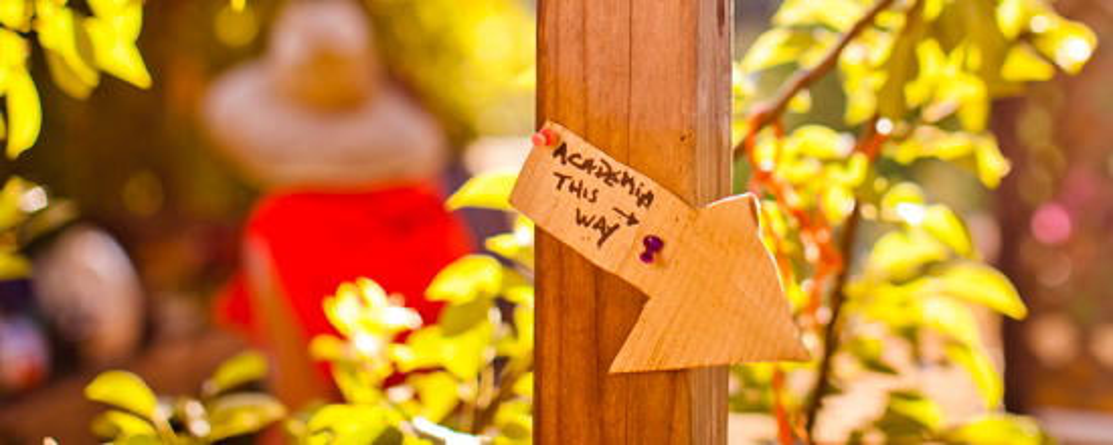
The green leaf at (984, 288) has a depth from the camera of 51.3 centimeters.
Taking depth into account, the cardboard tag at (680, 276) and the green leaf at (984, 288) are 27.2 centimeters apart.
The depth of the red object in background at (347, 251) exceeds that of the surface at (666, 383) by 85.7 centimeters.
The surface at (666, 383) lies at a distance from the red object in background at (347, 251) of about 93.8 centimeters.
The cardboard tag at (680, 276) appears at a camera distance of 36.0 centimeters.
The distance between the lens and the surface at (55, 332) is 138.8 centimeters.
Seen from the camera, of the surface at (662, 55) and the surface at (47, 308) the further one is the surface at (47, 308).
